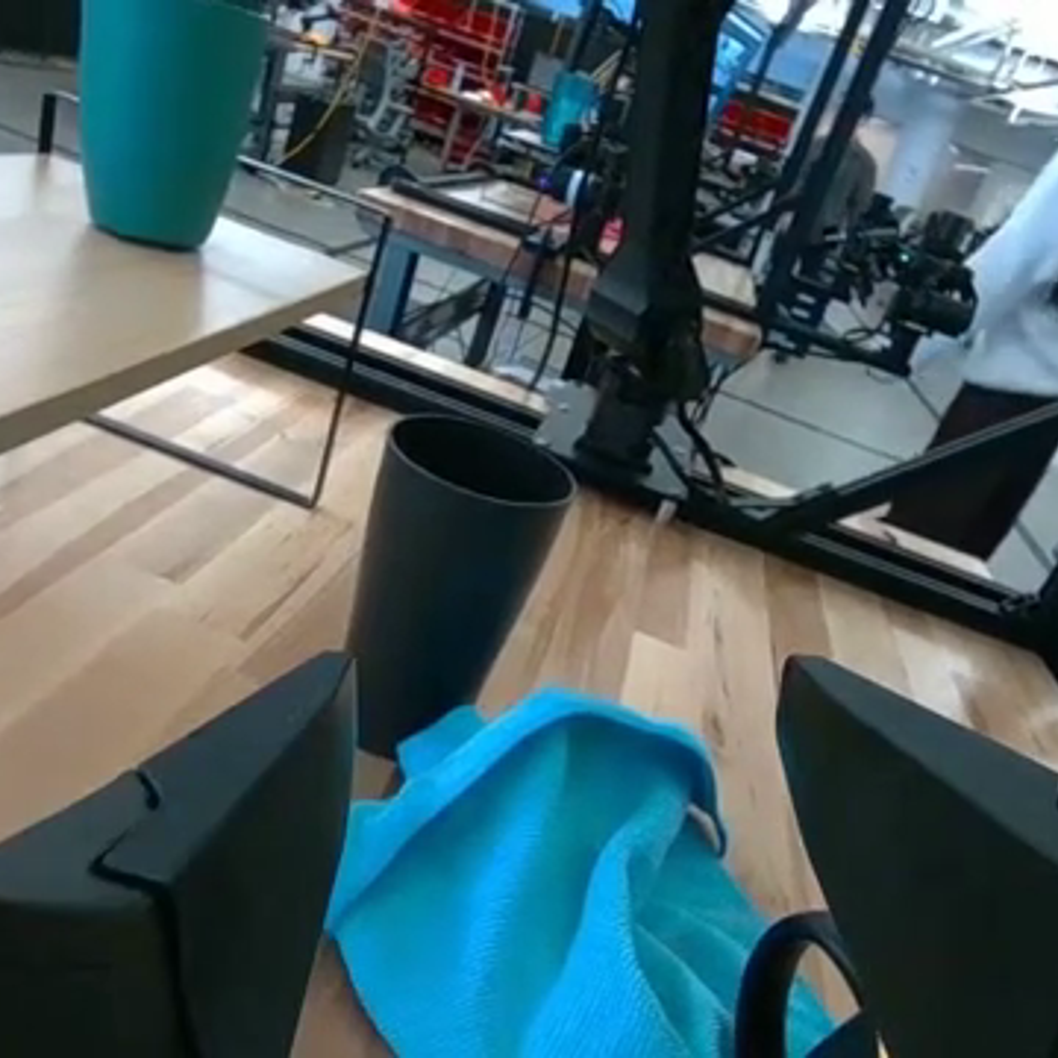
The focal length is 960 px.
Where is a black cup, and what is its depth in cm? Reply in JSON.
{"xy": [471, 504], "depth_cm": 35.1}
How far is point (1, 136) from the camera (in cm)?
389.2
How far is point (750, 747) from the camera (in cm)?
50.3
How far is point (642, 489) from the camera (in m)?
0.757
